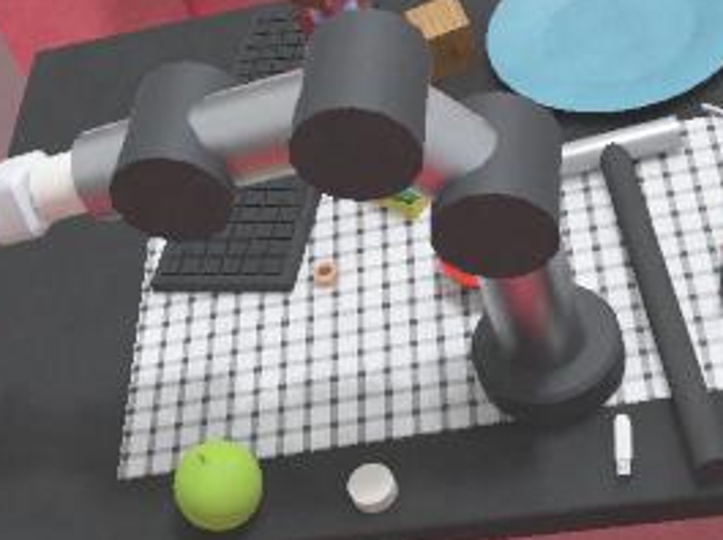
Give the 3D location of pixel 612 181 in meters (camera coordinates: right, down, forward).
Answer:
(0.199, -0.071, 1.177)

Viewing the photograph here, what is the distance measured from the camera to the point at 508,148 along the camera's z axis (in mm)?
928

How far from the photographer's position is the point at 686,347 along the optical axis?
41.66 inches

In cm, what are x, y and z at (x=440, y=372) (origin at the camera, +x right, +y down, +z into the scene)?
(5.9, 7.7, 113.1)

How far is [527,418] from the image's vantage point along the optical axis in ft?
3.515

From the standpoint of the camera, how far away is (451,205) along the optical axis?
916 millimetres

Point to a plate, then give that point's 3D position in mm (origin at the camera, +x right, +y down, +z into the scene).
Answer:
[620,23], at (233, -222, 1321)

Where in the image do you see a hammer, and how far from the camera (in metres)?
(656, 279), 1.101 metres

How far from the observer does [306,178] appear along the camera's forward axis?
2.988 ft

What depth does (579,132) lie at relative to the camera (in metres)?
1.254

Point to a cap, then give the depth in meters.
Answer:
[372, 486], 1.068 meters

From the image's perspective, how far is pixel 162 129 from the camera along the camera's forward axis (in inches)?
36.99

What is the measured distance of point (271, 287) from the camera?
48.07 inches
